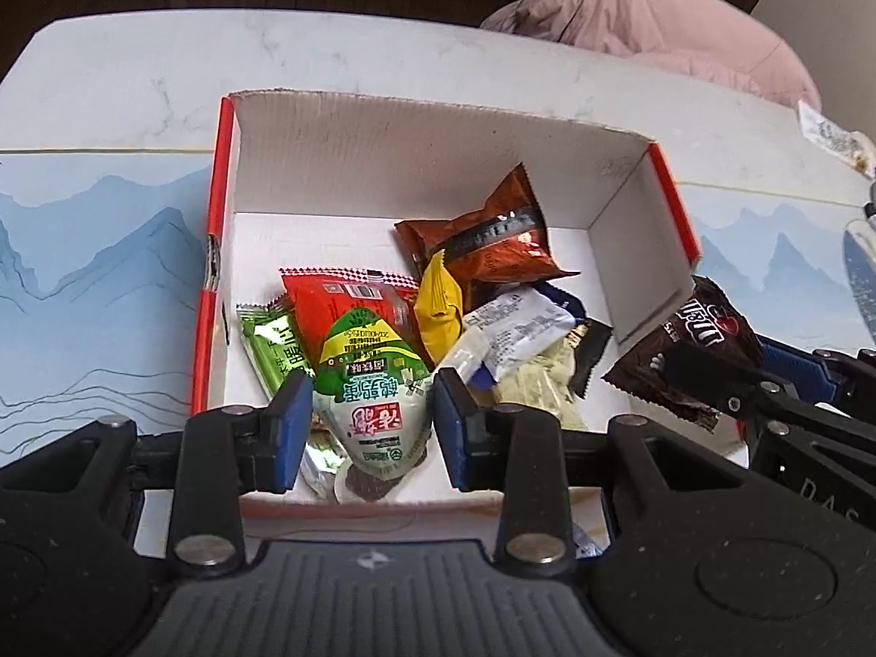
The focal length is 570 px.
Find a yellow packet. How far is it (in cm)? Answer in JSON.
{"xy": [439, 308], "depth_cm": 30.0}
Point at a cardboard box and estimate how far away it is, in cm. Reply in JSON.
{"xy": [439, 138], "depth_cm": 34.3}
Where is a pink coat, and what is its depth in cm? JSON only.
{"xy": [641, 17], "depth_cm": 72.1}
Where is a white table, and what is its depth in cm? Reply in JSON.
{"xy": [113, 84], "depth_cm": 43.6}
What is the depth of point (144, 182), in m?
0.390
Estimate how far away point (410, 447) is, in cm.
14.8
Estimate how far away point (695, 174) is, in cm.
50.8
